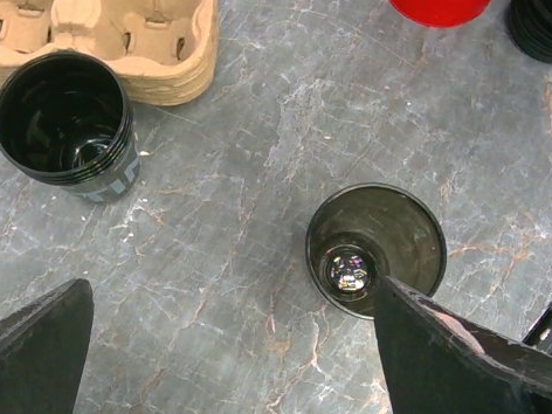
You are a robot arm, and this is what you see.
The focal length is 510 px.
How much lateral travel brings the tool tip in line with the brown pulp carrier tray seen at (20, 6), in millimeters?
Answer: 180 mm to the left.
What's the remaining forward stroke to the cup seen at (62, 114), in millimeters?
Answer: 230 mm.
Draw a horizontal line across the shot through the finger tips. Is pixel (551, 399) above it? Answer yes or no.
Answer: No.
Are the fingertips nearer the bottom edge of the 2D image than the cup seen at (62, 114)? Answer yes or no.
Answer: Yes.
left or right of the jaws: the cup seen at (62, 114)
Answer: Left.
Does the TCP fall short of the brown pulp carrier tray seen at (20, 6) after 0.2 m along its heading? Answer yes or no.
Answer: Yes.
